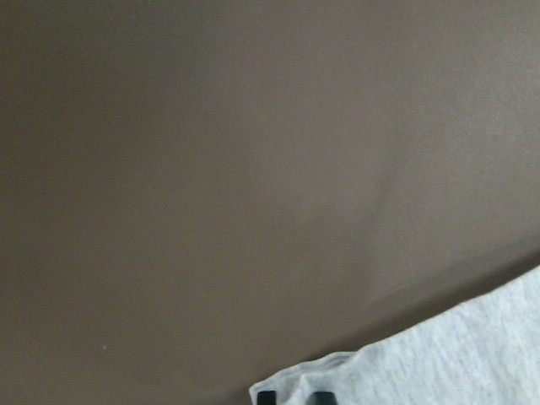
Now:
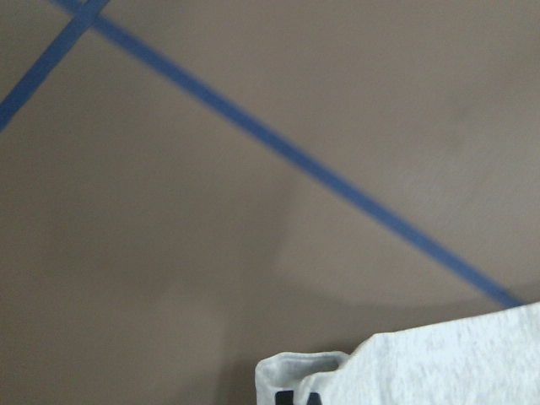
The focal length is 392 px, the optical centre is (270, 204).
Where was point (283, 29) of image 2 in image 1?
out of view
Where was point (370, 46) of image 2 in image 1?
out of view
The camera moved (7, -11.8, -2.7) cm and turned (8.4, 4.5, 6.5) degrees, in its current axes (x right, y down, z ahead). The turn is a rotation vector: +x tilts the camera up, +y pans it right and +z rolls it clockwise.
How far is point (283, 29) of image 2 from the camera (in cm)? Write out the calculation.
Same point in image 1: out of view, so can't triangulate
Depth by eye ≈ 23.3 cm
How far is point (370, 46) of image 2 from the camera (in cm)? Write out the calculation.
Same point in image 1: out of view, so can't triangulate
Depth by eye ≈ 24.1 cm
